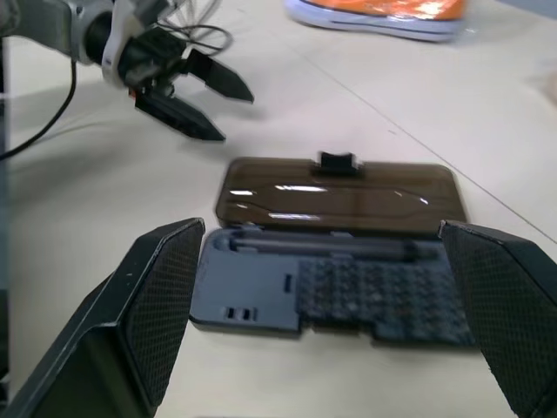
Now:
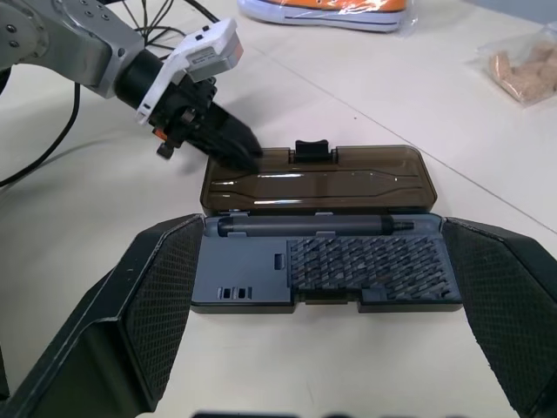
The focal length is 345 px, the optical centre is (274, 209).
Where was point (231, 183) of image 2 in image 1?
[249, 193]
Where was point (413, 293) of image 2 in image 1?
[434, 331]
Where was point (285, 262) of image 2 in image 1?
[294, 285]
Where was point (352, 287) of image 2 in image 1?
[366, 319]
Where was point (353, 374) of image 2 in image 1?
[355, 417]
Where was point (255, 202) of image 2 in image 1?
[270, 216]
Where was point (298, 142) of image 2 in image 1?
[323, 154]
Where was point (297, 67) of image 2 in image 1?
[337, 74]
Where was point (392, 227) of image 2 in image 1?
[414, 255]
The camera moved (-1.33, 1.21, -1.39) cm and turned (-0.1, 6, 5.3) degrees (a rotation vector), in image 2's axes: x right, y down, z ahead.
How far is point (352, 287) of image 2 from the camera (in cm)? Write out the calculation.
Same point in image 1: (366, 319)
Lens distortion: small
Without the rotation = (366, 319) rotated by (0.1, -6, -5.3) degrees = (338, 309)
Parallax in y = 309 - 287 = 22 px
Pixels from centre = 309 - 209 = 100 px
Depth = (focal length × move down - pixels from centre × move ahead) / parallax = (345 × 1.21 - 100 × (-1.39)) / 22 = (417.45 - (-139)) / 22 = 556.45 / 22 = 25.3 cm
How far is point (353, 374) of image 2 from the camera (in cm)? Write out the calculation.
Same point in image 1: (355, 417)
Lens distortion: small
Without the rotation = (355, 417) rotated by (0.1, -6, -5.3) degrees = (336, 405)
Parallax in y = 405 - 374 = 31 px
Pixels from centre = 405 - 209 = 196 px
Depth = (focal length × move down - pixels from centre × move ahead) / parallax = (345 × 1.21 - 196 × (-1.39)) / 31 = (417.45 - (-272.44)) / 31 = 689.89 / 31 = 22.3 cm
